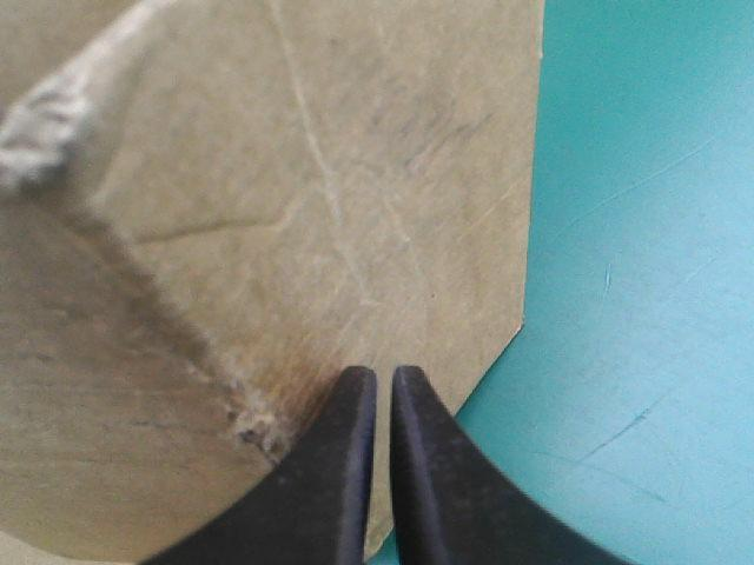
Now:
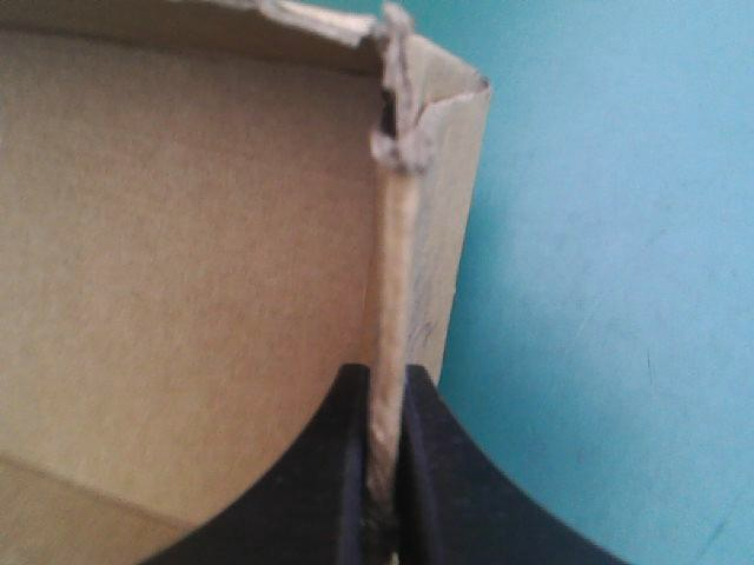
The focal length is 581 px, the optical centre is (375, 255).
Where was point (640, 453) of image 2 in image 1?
[570, 355]
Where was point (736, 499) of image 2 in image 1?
[650, 410]
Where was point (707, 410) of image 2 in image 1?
[640, 329]
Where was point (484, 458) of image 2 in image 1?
on the gripper
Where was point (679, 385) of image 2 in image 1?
[619, 305]
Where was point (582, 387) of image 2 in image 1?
[533, 294]
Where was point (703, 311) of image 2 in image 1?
[657, 250]
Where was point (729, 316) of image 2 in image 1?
[679, 257]
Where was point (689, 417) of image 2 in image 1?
[622, 333]
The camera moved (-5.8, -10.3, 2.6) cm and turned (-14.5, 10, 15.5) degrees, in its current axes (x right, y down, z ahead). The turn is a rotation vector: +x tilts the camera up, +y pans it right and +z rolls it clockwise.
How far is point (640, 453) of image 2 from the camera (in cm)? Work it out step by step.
Same point in image 1: (570, 355)
Lens distortion: small
With the camera's turn undone = (570, 355) rotated by (14.5, -10, -15.5) degrees = (462, 167)
Disparity in y = 167 - 453 = -286 px
Pixels from centre = 167 - 255 = -88 px
Depth = (focal length · move down - pixels from centre · move ahead) / disparity = (581 · (-10.3) - (-88) · 2.6) / (-286) = (-5984.3 - (-228.8)) / (-286) = -5755.5 / (-286) = 20.1 cm
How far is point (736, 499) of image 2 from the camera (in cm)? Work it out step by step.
Same point in image 1: (650, 410)
Lens distortion: small
With the camera's turn undone = (650, 410) rotated by (14.5, -10, -15.5) degrees = (540, 197)
Disparity in y = 197 - 499 = -302 px
Pixels from centre = 197 - 255 = -58 px
Depth = (focal length · move down - pixels from centre · move ahead) / disparity = (581 · (-10.3) - (-58) · 2.6) / (-302) = (-5984.3 - (-150.8)) / (-302) = -5833.5 / (-302) = 19.3 cm
